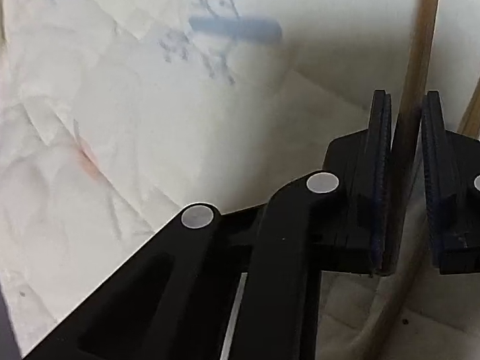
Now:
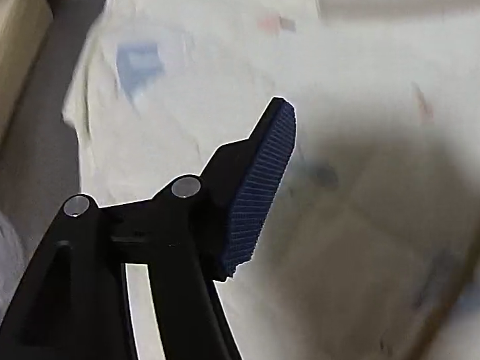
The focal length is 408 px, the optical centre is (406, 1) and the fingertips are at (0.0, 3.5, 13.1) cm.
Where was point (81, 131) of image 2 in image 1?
out of view
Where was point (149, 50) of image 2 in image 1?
out of view
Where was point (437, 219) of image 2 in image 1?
[418, 73]
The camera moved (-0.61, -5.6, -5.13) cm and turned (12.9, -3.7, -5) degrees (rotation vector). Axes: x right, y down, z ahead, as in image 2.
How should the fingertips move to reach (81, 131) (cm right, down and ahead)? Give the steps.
Match in image 1: out of view, so can't triangulate
Estimated depth: about 20.3 cm
Right of the camera: about -22.4 cm
Down from the camera: about 9.0 cm
Offset = (right, down, depth) - fingertips = (-22.4, 9.0, 20.3) - (0.0, 3.5, 13.1) = (-22.4, 5.5, 7.2) cm
Between the fingers? no
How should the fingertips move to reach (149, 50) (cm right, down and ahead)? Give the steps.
Match in image 1: out of view, so can't triangulate
Estimated depth: about 26.7 cm
Right of the camera: about -19.8 cm
Down from the camera: about 3.8 cm
Offset = (right, down, depth) - fingertips = (-19.8, 3.8, 26.7) - (0.0, 3.5, 13.1) = (-19.8, 0.3, 13.6) cm
Between the fingers? no
